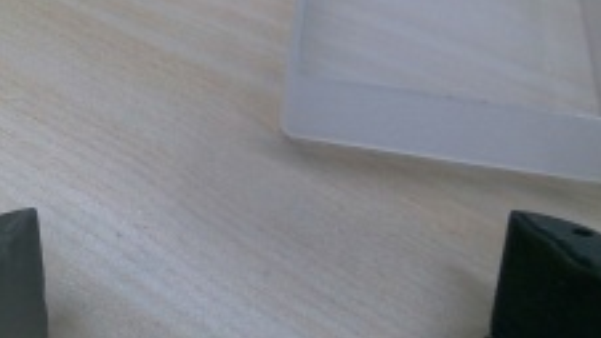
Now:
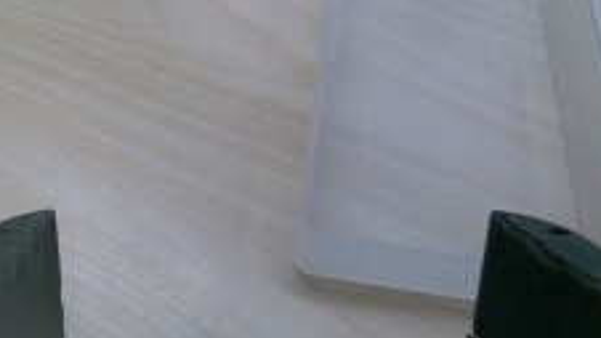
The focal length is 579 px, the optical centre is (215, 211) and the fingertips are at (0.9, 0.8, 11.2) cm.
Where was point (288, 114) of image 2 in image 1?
out of view
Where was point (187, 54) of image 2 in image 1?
out of view
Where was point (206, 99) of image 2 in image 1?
out of view
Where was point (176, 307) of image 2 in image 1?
[148, 173]
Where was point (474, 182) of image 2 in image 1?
[478, 44]
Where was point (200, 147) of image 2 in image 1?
[176, 11]
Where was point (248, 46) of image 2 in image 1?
out of view
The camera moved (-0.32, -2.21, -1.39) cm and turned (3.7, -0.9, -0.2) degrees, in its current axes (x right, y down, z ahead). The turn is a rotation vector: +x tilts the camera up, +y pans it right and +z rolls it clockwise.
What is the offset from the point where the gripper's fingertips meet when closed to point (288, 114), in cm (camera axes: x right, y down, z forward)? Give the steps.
In image 1: out of view, so can't triangulate
Depth by eye ~ 16.2 cm
Right of the camera = (x - centre x) * depth / focal length = (288 - 215) * 16.2 / 579 = 2.0 cm
Down from the camera = (y - centre y) * depth / focal length = (114 - 211) * 16.2 / 579 = -2.7 cm
Offset = (right, down, depth) - fingertips = (2.0, -2.7, 16.2) - (0.9, 0.8, 11.2) = (1.1, -3.5, 5.0) cm
Would the fingertips close on that exact spot? no
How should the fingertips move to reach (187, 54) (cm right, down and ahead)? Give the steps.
In image 1: out of view, so can't triangulate
Depth by eye ~ 17.6 cm
Right of the camera = (x - centre x) * depth / focal length = (187 - 215) * 17.6 / 579 = -0.9 cm
Down from the camera = (y - centre y) * depth / focal length = (54 - 211) * 17.6 / 579 = -4.8 cm
Offset = (right, down, depth) - fingertips = (-0.9, -4.8, 17.6) - (0.9, 0.8, 11.2) = (-1.8, -5.6, 6.4) cm
Would the fingertips close on that exact spot? no
